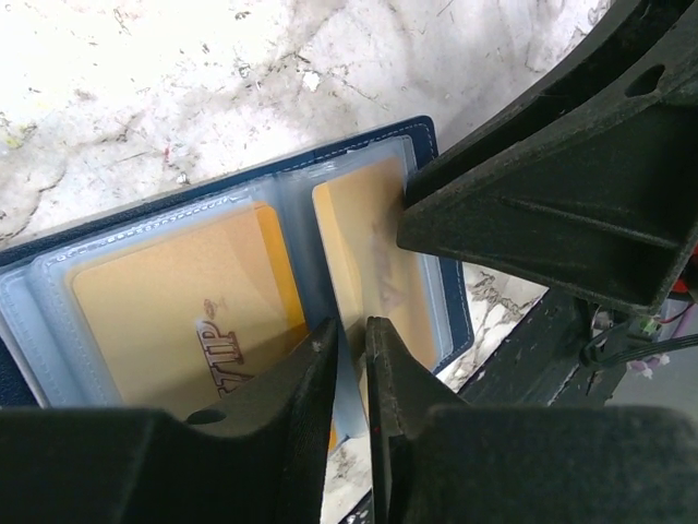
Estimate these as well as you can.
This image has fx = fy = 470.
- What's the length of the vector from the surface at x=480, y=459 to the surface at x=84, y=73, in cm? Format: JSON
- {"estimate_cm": 12.1}
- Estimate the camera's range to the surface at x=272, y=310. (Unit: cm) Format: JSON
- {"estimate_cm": 13.8}
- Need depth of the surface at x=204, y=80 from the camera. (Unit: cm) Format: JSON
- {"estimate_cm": 13.0}
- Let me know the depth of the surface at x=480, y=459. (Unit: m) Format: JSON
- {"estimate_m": 0.031}
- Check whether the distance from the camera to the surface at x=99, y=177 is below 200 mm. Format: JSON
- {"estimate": true}
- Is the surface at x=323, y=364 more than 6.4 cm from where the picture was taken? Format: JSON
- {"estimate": true}
